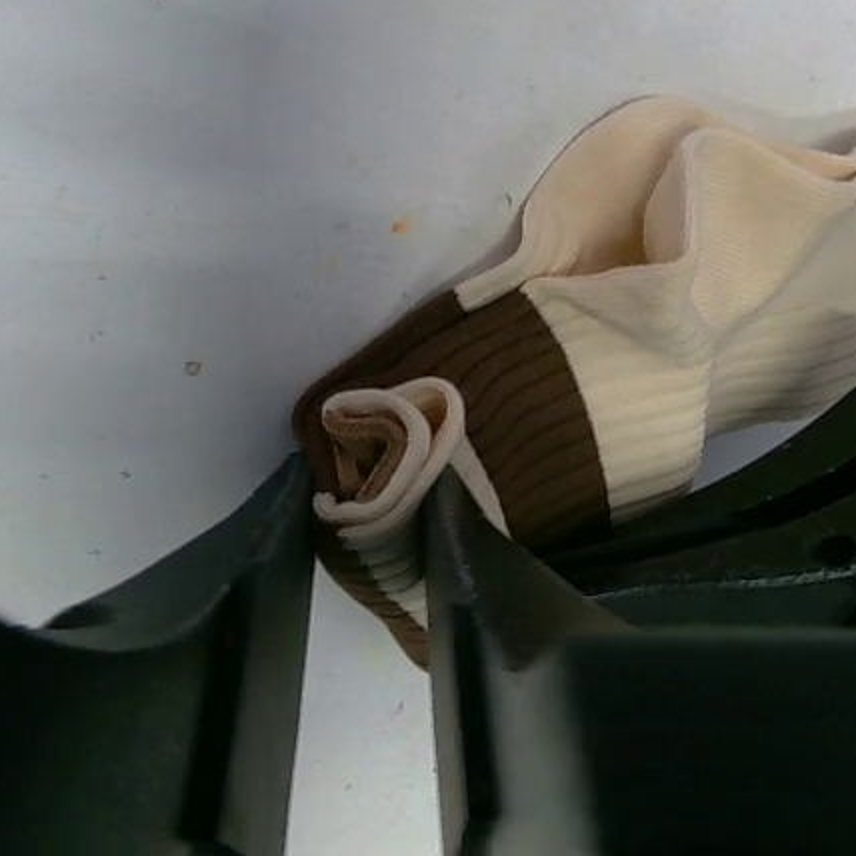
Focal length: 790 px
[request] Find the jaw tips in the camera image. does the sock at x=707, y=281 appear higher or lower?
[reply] higher
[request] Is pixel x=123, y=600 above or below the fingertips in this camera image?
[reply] below
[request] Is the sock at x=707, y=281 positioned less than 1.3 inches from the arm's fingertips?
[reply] nope
